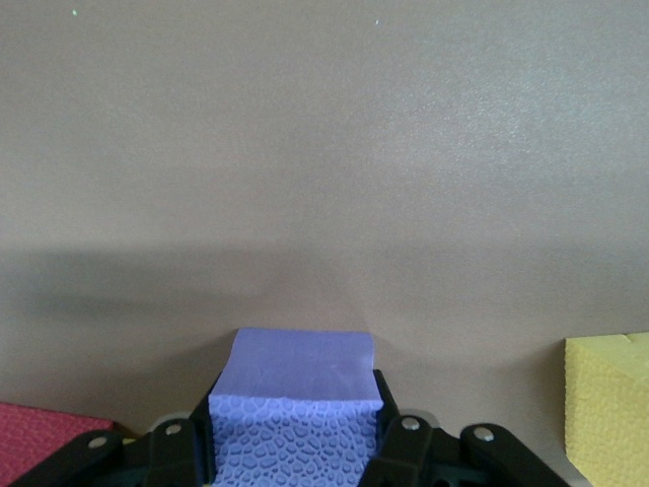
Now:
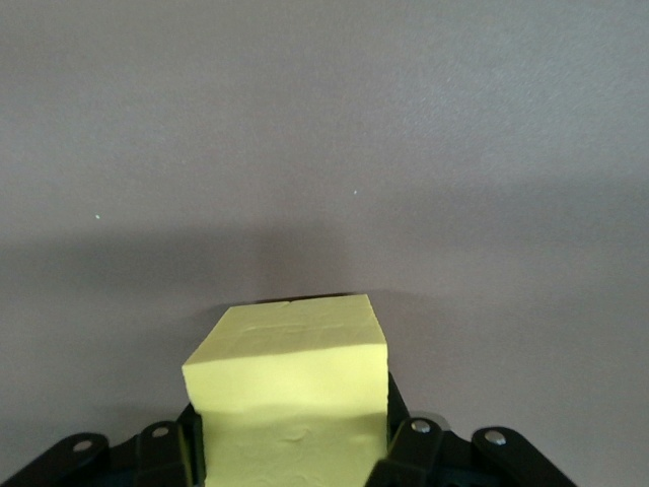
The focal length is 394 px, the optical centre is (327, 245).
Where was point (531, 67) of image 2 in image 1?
out of view
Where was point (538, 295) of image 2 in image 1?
[561, 168]
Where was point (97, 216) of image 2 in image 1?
[74, 14]
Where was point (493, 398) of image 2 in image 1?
[502, 282]
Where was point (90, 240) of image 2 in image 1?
[62, 42]
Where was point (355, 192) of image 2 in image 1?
[375, 24]
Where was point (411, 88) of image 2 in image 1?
out of view
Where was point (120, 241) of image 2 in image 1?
[98, 48]
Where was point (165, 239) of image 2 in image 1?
[153, 52]
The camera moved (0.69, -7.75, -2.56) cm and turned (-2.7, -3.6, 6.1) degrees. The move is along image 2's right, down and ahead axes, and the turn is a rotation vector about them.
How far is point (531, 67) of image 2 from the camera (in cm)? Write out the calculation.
Match in image 1: out of view, so can't triangulate
Depth by eye ≈ 17.1 cm
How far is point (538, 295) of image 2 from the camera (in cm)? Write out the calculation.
Match in image 1: (561, 168)
Lens distortion: small
With the camera's turn undone = (561, 168) rotated by (2.7, 3.6, -6.1) degrees = (588, 118)
Parallax in y = 118 − 295 = -177 px
Pixels from centre = 118 − 245 = -127 px
Depth = (focal length × move down − pixels from centre × move ahead) / parallax = (394 × (-7.75) − (-127) × (-2.56)) / (-177) = (-3053.5 − 325.12) / (-177) = -3378.62 / (-177) = 19.1 cm
